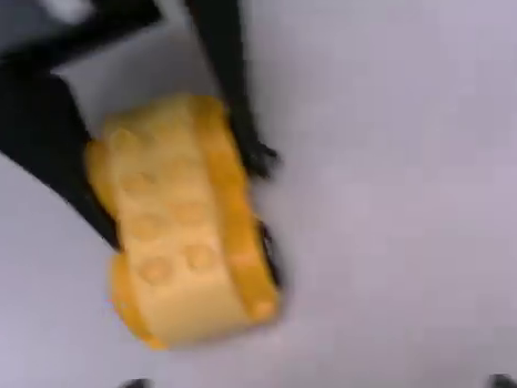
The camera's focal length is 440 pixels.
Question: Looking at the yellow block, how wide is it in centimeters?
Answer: 5 centimetres

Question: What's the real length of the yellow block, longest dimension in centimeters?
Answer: 9 centimetres

